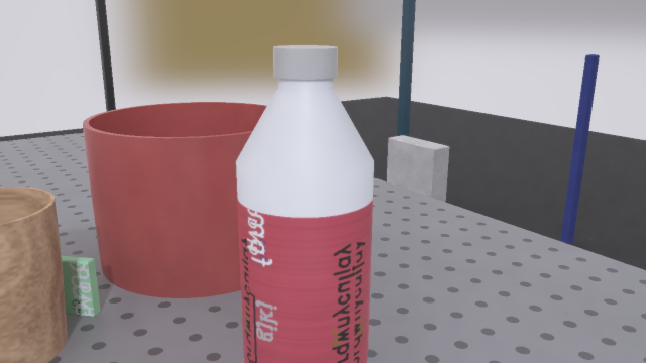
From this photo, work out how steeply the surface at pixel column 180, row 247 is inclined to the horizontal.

Approximately 89 deg.

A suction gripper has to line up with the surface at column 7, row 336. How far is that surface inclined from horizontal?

Approximately 87 deg.

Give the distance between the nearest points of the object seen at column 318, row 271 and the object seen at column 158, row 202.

Approximately 7.7 cm.

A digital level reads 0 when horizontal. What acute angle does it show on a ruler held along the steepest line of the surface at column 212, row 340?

Approximately 0 deg.

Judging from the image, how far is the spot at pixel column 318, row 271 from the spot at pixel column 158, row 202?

Approximately 16.0 cm.

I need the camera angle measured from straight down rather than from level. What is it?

Approximately 74 deg.

